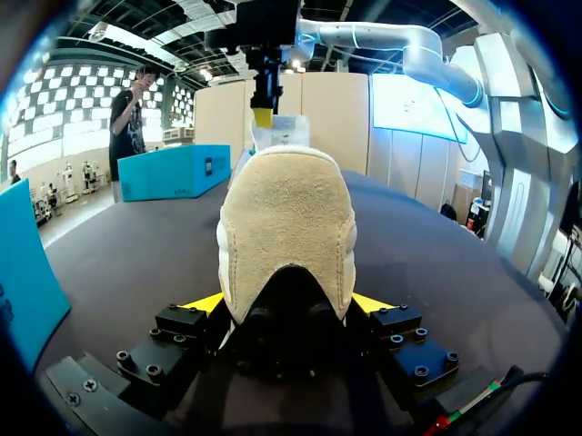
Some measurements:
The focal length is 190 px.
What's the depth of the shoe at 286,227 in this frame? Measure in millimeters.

79 millimeters.

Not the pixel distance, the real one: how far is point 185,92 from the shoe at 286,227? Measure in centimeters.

approx 782.8 centimeters

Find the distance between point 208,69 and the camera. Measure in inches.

177.6 inches, roughly.

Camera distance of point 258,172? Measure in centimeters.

It's about 7.7 centimeters away.

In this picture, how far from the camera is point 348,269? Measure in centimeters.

The depth is 8.4 centimeters.

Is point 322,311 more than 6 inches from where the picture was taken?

no

